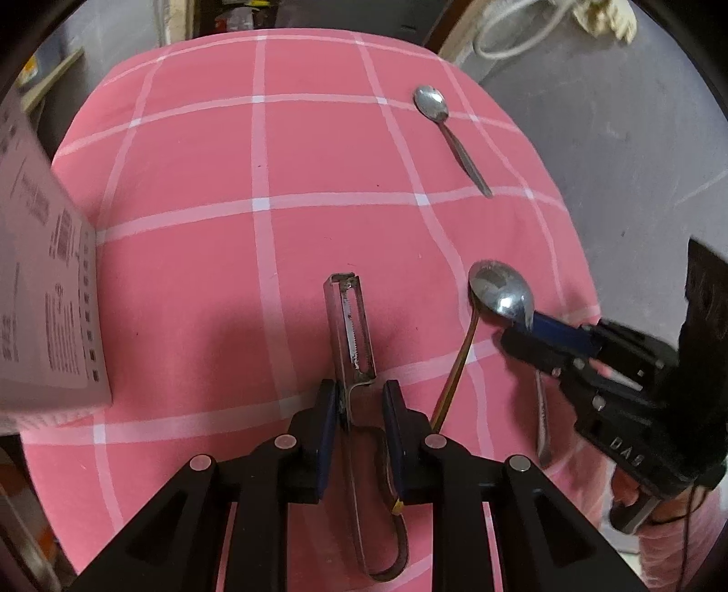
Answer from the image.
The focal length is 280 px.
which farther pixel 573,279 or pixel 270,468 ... pixel 573,279
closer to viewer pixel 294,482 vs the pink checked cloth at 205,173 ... pixel 294,482
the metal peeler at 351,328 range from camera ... 12.4 cm
